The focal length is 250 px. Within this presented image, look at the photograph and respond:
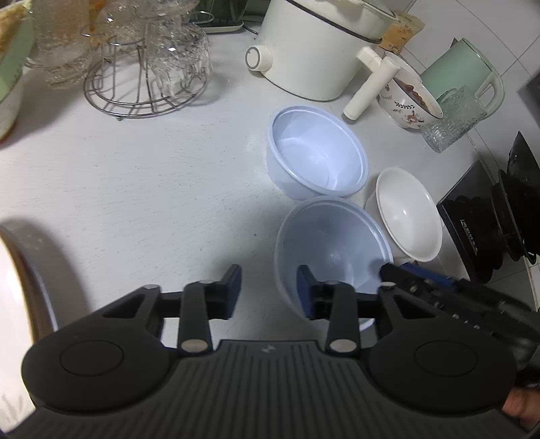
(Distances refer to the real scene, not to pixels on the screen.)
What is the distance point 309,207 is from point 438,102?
480mm

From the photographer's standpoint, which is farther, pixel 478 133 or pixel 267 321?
pixel 478 133

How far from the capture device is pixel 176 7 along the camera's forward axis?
158mm

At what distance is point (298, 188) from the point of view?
0.778ft

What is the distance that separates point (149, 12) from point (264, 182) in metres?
0.211

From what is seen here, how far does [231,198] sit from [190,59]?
5.74 inches

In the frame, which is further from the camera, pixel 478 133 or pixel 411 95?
pixel 478 133

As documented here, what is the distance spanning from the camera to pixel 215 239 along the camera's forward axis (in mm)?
218

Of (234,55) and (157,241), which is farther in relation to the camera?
(234,55)

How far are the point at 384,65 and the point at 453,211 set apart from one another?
0.281 m

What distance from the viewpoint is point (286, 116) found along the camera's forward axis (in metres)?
0.265

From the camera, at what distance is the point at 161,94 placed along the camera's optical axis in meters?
0.258

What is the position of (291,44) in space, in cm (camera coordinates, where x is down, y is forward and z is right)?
(-21.7, 27.4, 2.8)

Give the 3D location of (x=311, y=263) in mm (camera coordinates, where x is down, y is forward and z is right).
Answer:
(44, 208, 36)

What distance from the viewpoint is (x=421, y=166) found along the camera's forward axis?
1.310 ft

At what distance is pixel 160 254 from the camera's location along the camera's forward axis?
0.195m

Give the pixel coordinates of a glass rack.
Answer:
(145, 84)

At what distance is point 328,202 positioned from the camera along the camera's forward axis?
205mm
